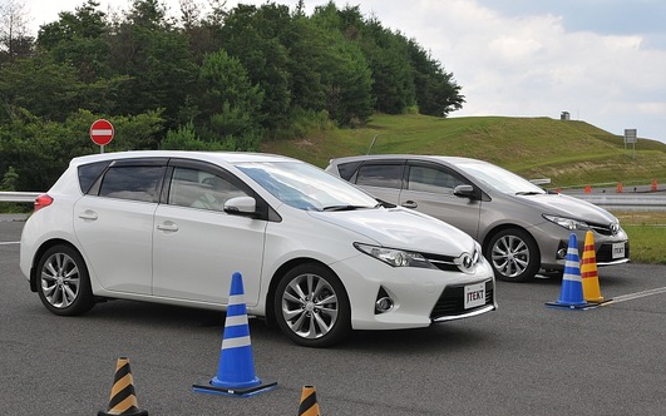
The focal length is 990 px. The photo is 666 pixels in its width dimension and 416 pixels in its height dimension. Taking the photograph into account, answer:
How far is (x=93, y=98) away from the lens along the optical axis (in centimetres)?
7022

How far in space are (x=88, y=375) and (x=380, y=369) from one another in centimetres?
216

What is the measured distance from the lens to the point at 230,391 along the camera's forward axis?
6487 millimetres

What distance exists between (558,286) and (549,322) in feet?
10.3

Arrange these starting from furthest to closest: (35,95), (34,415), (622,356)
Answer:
(35,95), (622,356), (34,415)

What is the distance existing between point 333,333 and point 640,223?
66.2 feet

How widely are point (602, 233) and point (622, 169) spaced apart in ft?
227

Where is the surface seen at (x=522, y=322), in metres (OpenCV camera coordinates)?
(1.86, 1.12, 9.71)

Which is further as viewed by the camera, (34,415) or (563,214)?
(563,214)

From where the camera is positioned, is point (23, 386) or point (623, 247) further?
point (623, 247)

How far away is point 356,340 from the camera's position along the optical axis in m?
8.60

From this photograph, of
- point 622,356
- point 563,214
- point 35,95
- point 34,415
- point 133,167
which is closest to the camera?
point 34,415

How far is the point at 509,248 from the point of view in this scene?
13115 mm

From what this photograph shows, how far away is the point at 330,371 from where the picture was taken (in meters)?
7.34

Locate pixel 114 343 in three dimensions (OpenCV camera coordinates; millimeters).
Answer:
(-1862, 1161, 8396)

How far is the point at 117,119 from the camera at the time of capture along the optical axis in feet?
210

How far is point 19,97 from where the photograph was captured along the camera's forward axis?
65.0 m

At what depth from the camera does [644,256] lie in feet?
52.5

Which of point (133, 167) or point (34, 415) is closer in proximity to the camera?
point (34, 415)

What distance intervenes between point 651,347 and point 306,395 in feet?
15.4

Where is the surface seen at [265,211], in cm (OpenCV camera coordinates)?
(-59, 3, 855)

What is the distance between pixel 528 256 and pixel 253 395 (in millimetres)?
7186

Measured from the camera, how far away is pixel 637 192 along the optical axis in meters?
55.7
